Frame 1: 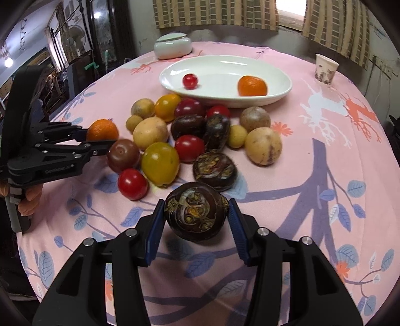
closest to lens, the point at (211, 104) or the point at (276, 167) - The point at (276, 167).
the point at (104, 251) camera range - 2.4 inches.
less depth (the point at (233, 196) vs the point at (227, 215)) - The point at (227, 215).
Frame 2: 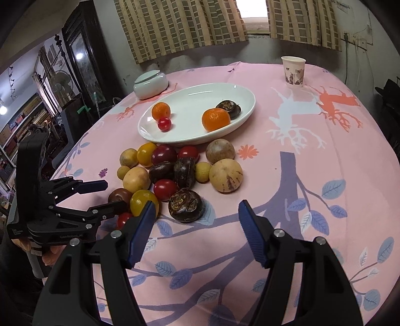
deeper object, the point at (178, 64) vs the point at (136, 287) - The point at (178, 64).
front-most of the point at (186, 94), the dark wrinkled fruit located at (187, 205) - The dark wrinkled fruit located at (187, 205).
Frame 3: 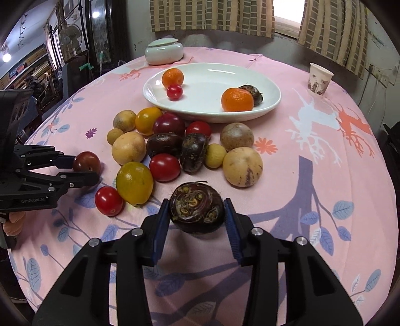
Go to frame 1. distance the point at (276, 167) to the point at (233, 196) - 2.4 inches.
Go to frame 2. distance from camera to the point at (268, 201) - 6.5 inches.
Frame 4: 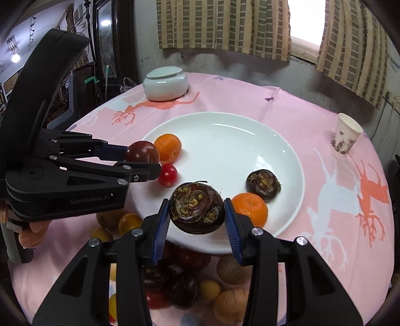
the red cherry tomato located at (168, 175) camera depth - 7.7 inches.
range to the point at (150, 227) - 3.3 inches.
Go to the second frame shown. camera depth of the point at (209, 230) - 6.4 inches.
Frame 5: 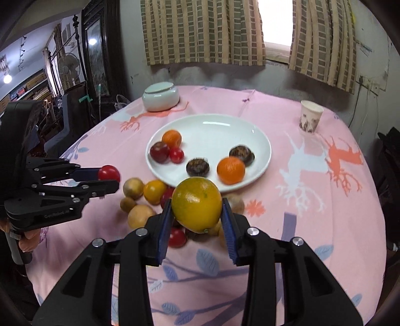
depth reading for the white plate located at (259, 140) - 12.4 inches.
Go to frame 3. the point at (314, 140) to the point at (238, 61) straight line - 14.9 inches.
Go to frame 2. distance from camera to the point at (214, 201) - 7.3 inches.
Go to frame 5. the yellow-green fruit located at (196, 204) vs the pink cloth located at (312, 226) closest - The yellow-green fruit.
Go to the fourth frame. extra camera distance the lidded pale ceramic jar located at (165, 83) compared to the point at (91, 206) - 11.8 inches.
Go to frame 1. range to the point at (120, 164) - 5.8 inches.
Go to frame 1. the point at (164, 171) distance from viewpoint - 5.4 inches.
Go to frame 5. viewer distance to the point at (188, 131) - 15.1 inches.
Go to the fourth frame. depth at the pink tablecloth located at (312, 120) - 12.7 inches.
